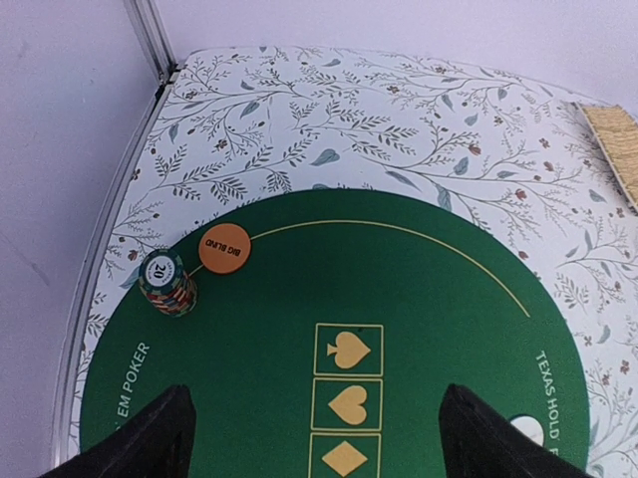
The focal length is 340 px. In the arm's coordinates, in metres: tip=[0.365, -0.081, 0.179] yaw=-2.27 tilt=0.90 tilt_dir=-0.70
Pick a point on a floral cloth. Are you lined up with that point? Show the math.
Floral cloth: pixel (494, 146)
Spot straight below the gripper: (316, 394)
Error right in the image ≈ 0.212 m
Error up in the image ≈ 0.254 m
Image right, in the arm's axes = (cos(yaw), sin(yaw)) = (cos(-2.27), sin(-2.27)) = (-0.644, -0.765)
Image up, in the arm's axes = (-sin(yaw), cos(yaw)) = (0.765, -0.644)
Move = error right · image right + error up · image up = 0.212 · (-0.644, -0.765) + 0.254 · (0.765, -0.644) = (0.058, -0.326) m
Goal = tip + move = (0.365, -0.081) + (0.058, -0.326) = (0.423, -0.407) m
Distance to move = √(0.058² + (-0.326)²) = 0.331 m
Lined up (within 0.02 m)? 0.331 ≥ 0.02, so no
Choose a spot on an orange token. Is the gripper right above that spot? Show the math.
Orange token: pixel (224, 244)
Spot straight below the gripper: (316, 394)
Error right in the image ≈ -0.083 m
Error up in the image ≈ 0.128 m
Image right, in the arm's axes = (cos(yaw), sin(yaw)) = (cos(-2.27), sin(-2.27)) = (-0.644, -0.765)
Image up, in the arm's axes = (-sin(yaw), cos(yaw)) = (0.765, -0.644)
Move = error right · image right + error up · image up = -0.083 · (-0.644, -0.765) + 0.128 · (0.765, -0.644) = (0.151, -0.019) m
Goal = tip + move = (0.365, -0.081) + (0.151, -0.019) = (0.516, -0.100) m
Distance to move = √(0.151² + (-0.019)²) = 0.152 m
Lined up (within 0.02 m)? 0.152 ≥ 0.02, so no
